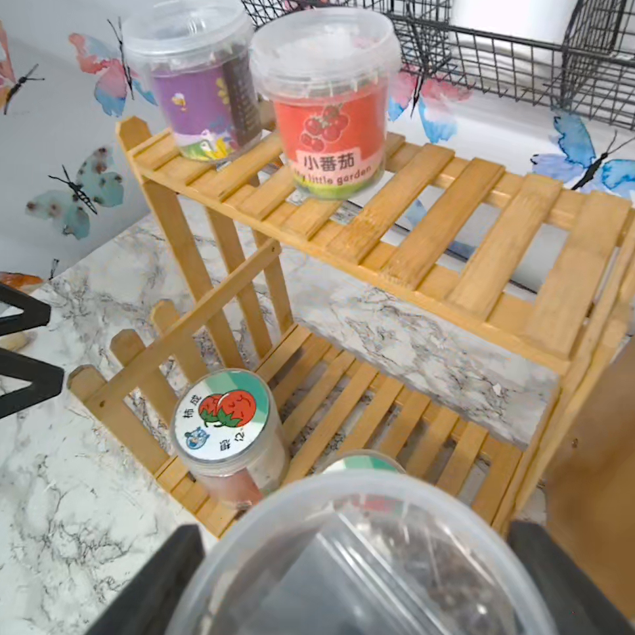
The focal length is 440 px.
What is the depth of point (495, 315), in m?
0.18
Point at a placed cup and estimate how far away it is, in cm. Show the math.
Pixel: (323, 54)
Edges: (276, 121), (389, 81)
Size in pixels = sqrt((389 - 276)**2 + (121 - 81)**2) = 120 px
True size ~ 5.4 cm
Distance = focal length * true size / size in pixels = 440 * 5.4 / 120 = 19.8 cm
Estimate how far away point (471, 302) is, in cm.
18.5
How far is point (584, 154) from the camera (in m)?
0.46
